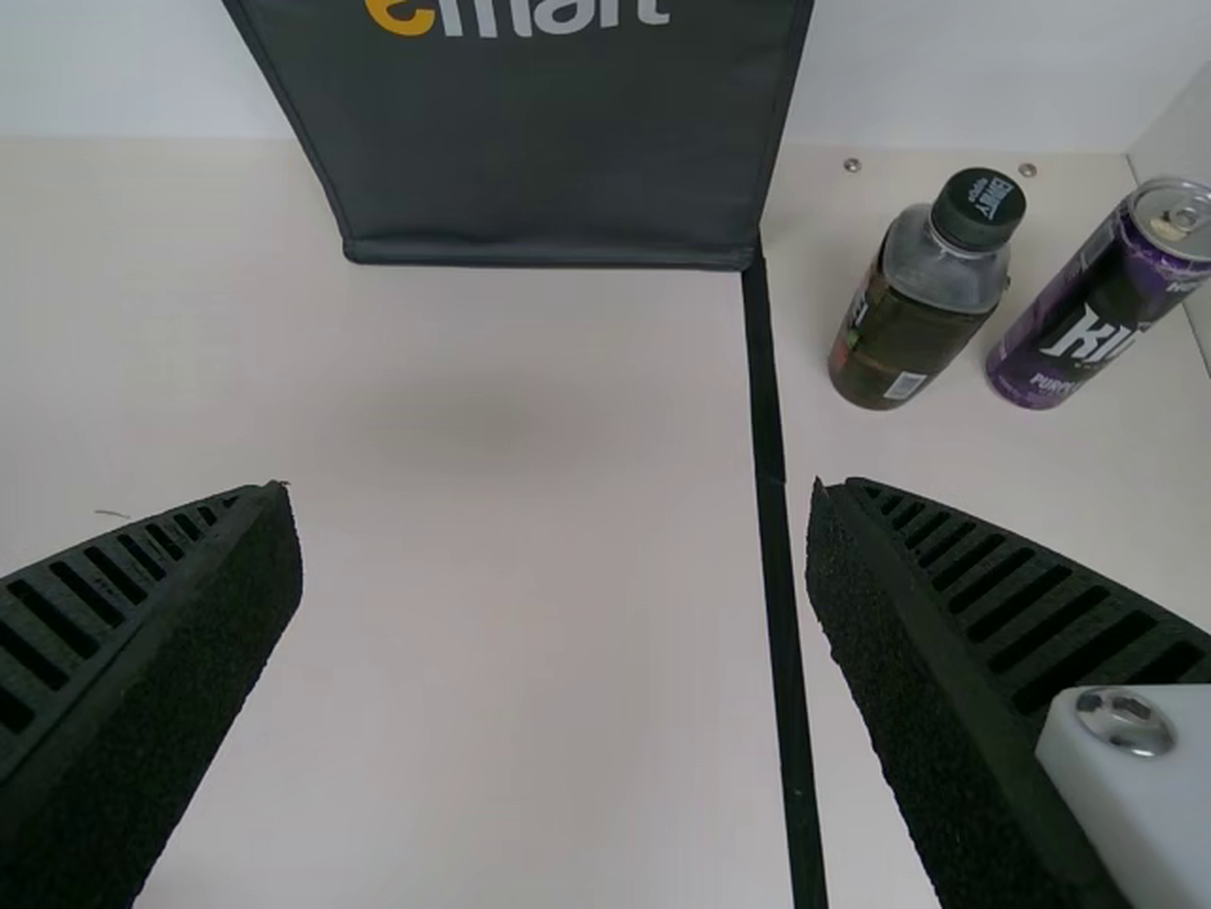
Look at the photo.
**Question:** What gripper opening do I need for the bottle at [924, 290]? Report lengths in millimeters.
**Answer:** Approx. 67 millimeters

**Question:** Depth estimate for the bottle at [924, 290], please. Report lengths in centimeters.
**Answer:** Approx. 38.6 centimeters

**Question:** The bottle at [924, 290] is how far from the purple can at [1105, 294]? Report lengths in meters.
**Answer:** Approx. 0.103 meters

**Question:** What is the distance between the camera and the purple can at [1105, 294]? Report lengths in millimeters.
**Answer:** Approx. 395 millimeters

